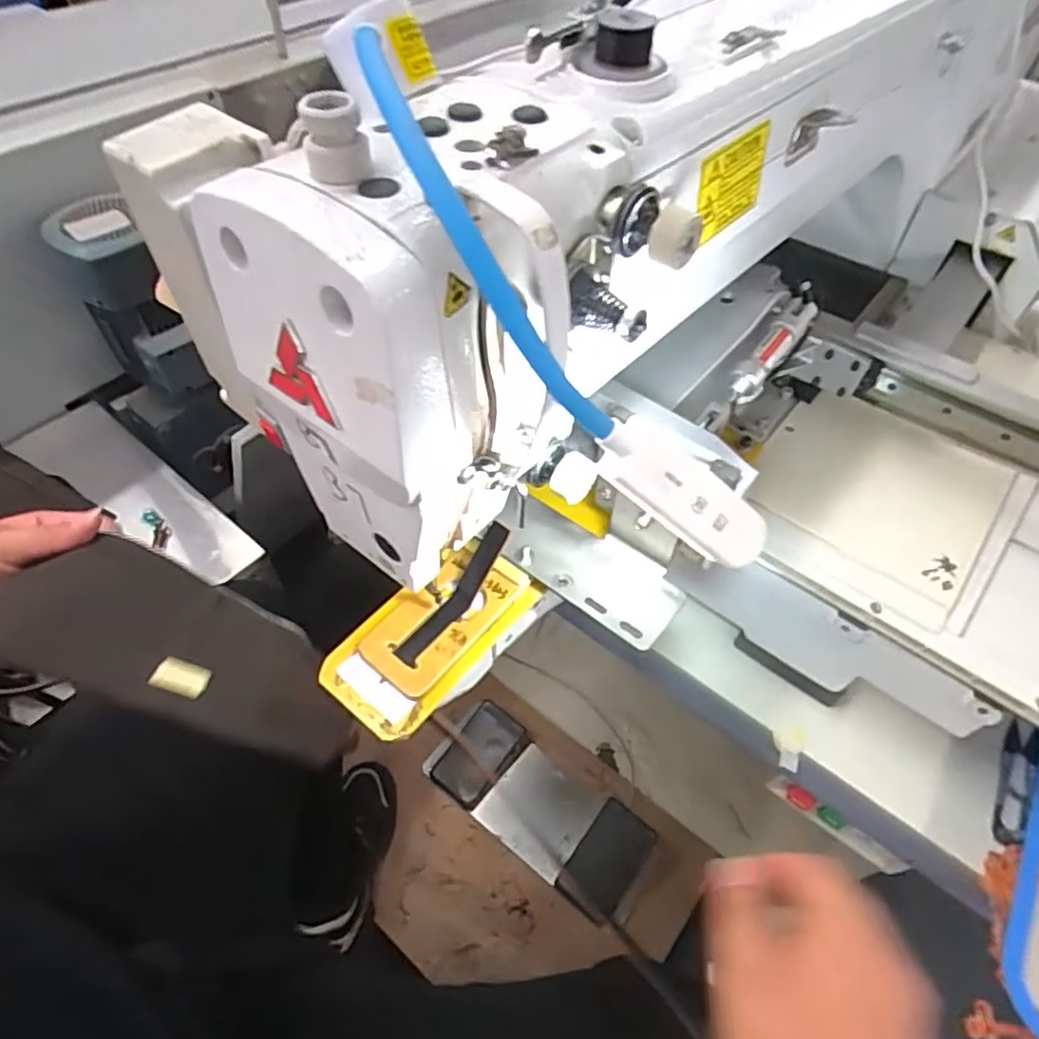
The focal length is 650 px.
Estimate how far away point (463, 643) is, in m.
0.38
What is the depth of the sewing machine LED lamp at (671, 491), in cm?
23.7
